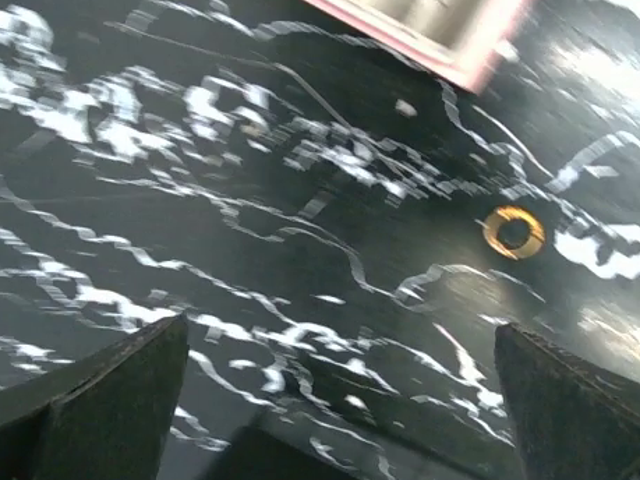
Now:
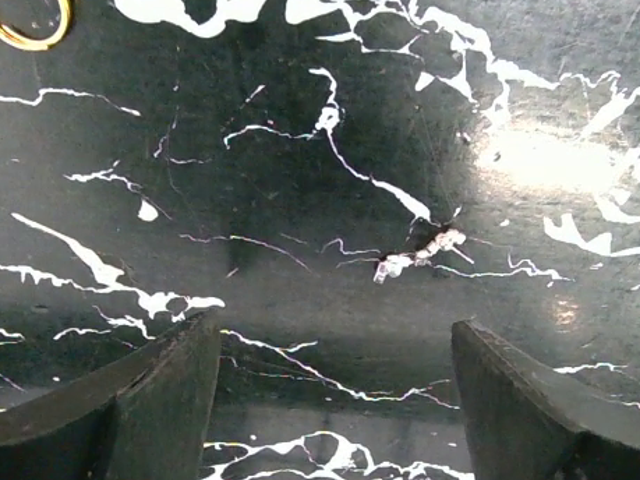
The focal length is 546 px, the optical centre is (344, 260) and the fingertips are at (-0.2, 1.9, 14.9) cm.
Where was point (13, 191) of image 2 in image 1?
[443, 313]
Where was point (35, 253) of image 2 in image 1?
[434, 348]
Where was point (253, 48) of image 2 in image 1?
[623, 288]
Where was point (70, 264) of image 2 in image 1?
[451, 360]
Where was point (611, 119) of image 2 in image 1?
out of view
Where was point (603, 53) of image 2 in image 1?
out of view
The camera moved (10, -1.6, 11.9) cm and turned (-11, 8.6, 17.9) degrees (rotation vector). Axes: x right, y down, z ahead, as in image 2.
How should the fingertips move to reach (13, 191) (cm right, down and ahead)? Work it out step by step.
Match in image 1: (443, 313)
Lens distortion: small
Corrected for the turn = (443, 313) rotated by (11, -8.6, -17.9) degrees = (356, 189)
Shift in x = 356 − 13 = 343 px
Pixels from centre = 356 − 344 = 12 px
Depth = (focal length × move right − pixels from centre × move ahead) ÷ shift = (546 × 10 − 12 × 11.9) ÷ 343 = (5460 − 142.8) ÷ 343 = 5317.2 ÷ 343 = 15.5 cm
Right of the camera = (x − centre x) × depth ÷ focal length = (13 − 344) × 15.5 ÷ 546 = -9.4 cm
Down from the camera = (y − centre y) × depth ÷ focal length = (191 − 260) × 15.5 ÷ 546 = -2.0 cm
From the fingertips = (right, down, depth) − fingertips = (-9.4, -2.0, 15.5) − (-0.2, 1.9, 14.9) = (-9.2, -3.9, 0.6) cm
Would the fingertips close on that exact spot? no
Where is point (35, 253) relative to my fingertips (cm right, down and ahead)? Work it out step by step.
Match in image 1: (434, 348)
Lens distortion: small
Corrected for the turn = (434, 348) rotated by (11, -8.6, -17.9) degrees = (358, 225)
Shift in x = 358 − 35 = 323 px
Pixels from centre = 358 − 344 = 14 px
Depth = (focal length × move right − pixels from centre × move ahead) ÷ shift = (546 × 10 − 14 × 11.9) ÷ 323 = (5460 − 166.6) ÷ 323 = 5293.4 ÷ 323 = 16.4 cm
Right of the camera = (x − centre x) × depth ÷ focal length = (35 − 344) × 16.4 ÷ 546 = -9.3 cm
Down from the camera = (y − centre y) × depth ÷ focal length = (253 − 260) × 16.4 ÷ 546 = -0.2 cm
From the fingertips = (right, down, depth) − fingertips = (-9.3, -0.2, 16.4) − (-0.2, 1.9, 14.9) = (-9.1, -2.1, 1.5) cm
Would the fingertips close on that exact spot? no
